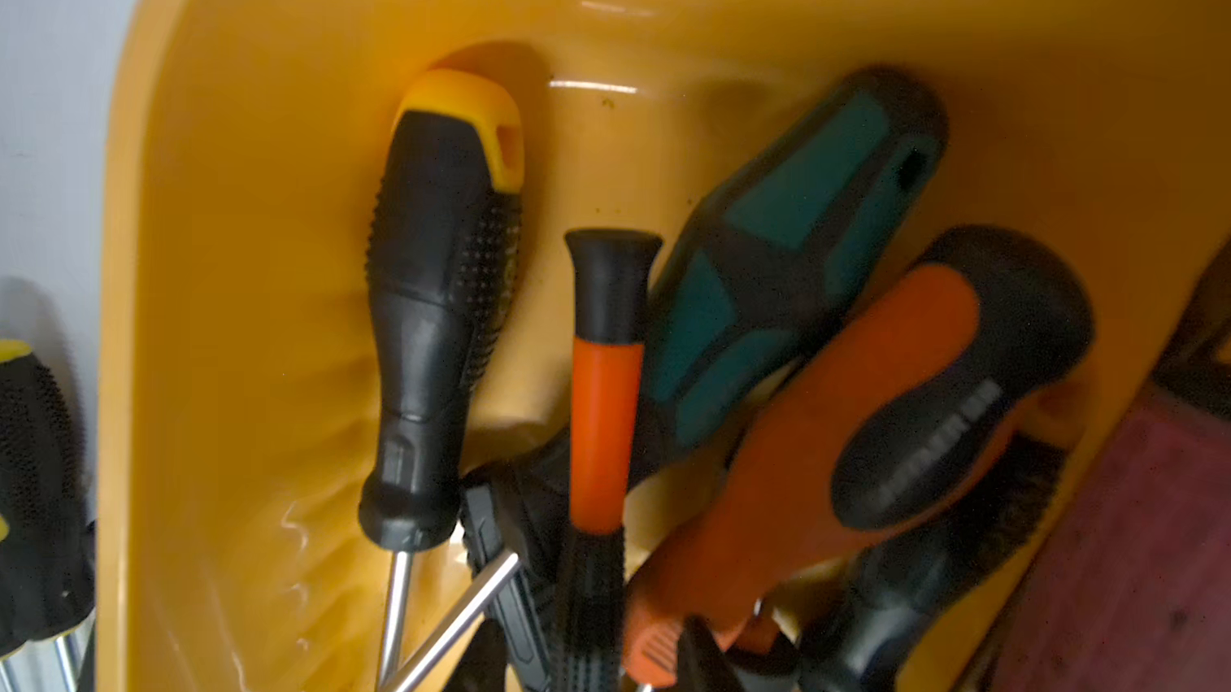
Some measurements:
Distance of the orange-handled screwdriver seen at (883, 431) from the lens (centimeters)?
8.3 centimeters
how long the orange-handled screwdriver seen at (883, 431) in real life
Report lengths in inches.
3.9 inches
